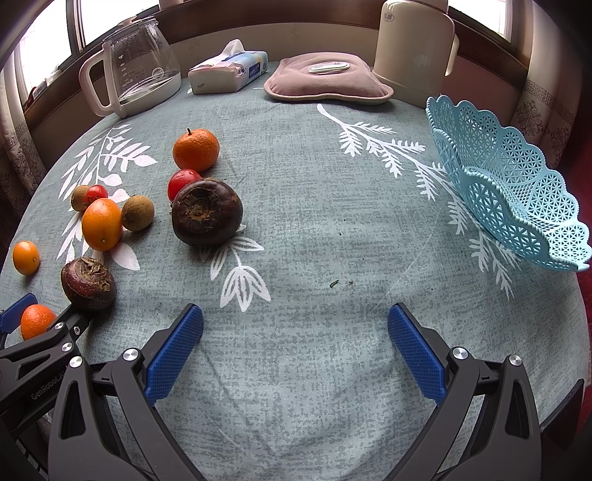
Distance, the round table seen at x=333, y=241 to point x=369, y=113? In inches, please.
7.3 inches.
At what distance from the camera does the round table seen at x=333, y=241 appear? In inches, please.
5.2 inches.
How far away from the viewer does point x=309, y=202 sit? In inches, please.
5.9 inches.
